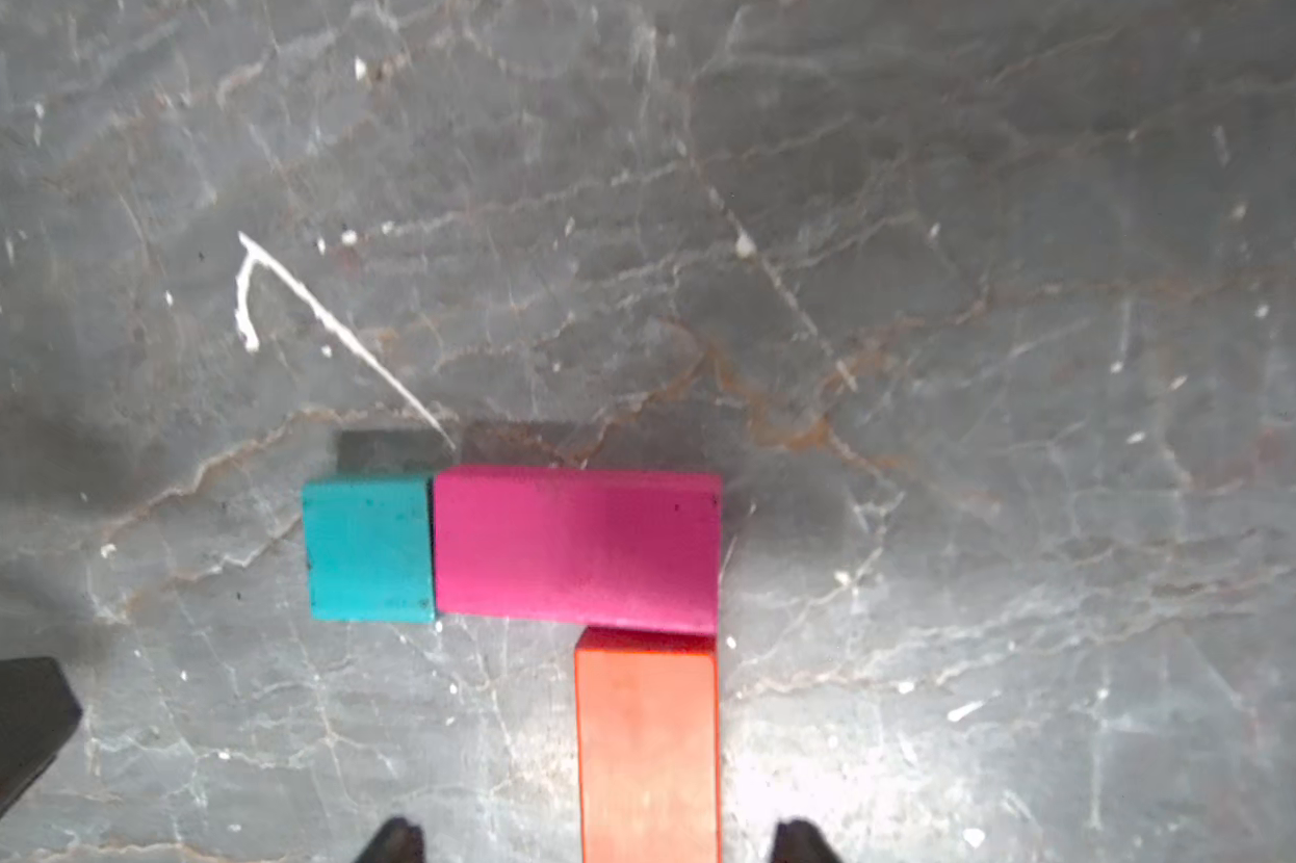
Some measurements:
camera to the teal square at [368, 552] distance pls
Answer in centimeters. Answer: about 15.2 cm
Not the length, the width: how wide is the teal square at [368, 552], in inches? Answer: about 1.1 in
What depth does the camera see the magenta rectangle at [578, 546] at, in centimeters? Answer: about 14.3 cm
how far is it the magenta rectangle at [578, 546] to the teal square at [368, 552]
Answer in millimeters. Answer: about 47 mm
